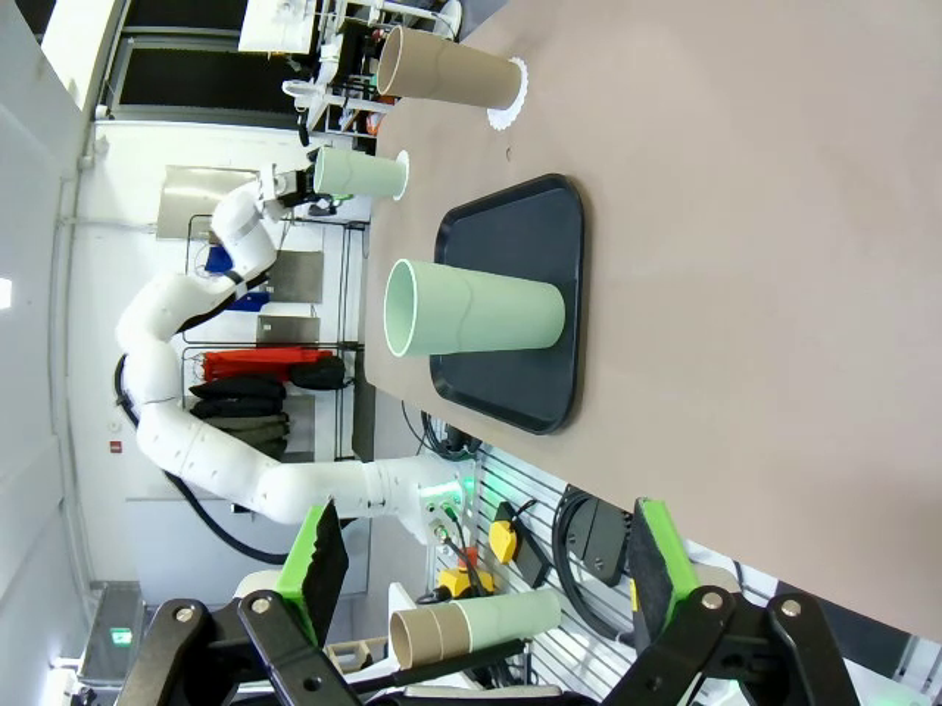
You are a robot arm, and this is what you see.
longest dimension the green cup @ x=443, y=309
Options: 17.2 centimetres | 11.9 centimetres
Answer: 17.2 centimetres
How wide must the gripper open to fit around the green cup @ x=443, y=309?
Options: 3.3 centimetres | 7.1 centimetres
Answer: 7.1 centimetres
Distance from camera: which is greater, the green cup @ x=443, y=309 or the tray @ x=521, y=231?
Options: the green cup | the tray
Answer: the tray
